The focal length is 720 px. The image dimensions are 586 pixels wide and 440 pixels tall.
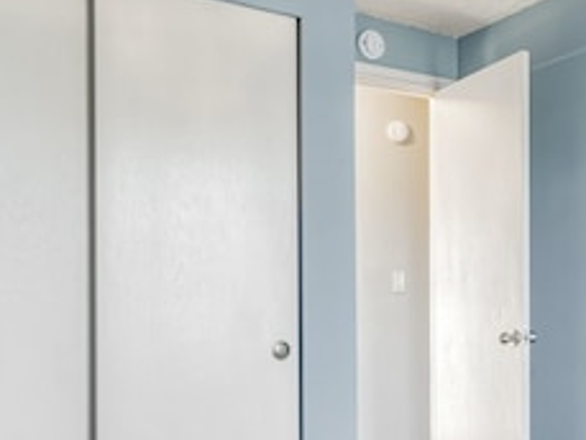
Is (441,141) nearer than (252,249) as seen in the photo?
No

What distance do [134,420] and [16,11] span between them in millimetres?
1136

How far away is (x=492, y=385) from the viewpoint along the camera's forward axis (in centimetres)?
276

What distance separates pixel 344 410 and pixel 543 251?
1.17 metres

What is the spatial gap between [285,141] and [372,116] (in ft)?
7.08

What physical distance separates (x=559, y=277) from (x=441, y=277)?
1.85ft

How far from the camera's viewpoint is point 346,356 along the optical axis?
2.40 m

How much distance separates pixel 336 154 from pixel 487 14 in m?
1.34

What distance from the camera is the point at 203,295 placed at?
2.24m

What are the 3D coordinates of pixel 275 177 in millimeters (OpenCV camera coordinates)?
(-37, -124, 2364)

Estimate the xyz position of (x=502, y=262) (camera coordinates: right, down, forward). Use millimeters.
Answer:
(828, 166, 2729)

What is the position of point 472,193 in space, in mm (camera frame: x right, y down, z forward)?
(762, -112, 2977)

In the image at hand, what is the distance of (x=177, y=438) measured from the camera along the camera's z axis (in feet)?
7.12

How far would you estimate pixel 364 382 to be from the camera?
4.25 metres

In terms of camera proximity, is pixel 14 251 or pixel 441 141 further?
pixel 441 141

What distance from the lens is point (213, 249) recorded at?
2.27m

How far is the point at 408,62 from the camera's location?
11.4ft

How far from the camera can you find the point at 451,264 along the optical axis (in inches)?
123

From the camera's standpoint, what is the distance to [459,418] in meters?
2.99

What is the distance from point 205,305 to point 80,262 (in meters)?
0.36
